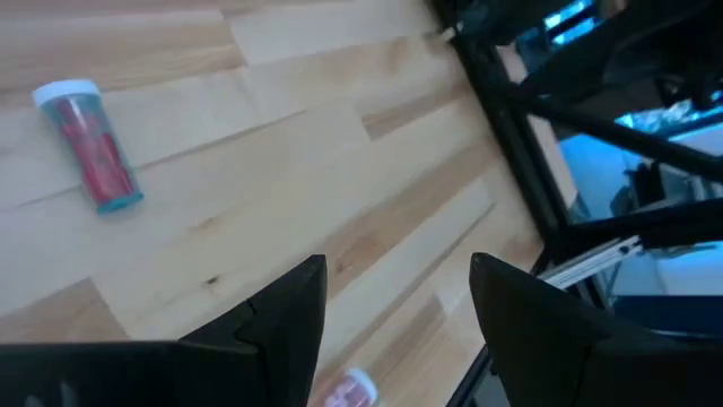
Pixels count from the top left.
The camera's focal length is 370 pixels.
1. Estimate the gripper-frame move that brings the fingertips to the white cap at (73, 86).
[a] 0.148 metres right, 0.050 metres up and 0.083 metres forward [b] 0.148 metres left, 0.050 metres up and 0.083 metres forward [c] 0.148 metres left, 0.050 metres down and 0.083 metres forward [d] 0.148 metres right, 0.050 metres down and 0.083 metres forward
[b]
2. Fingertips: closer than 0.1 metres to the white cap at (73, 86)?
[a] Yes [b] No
[b]
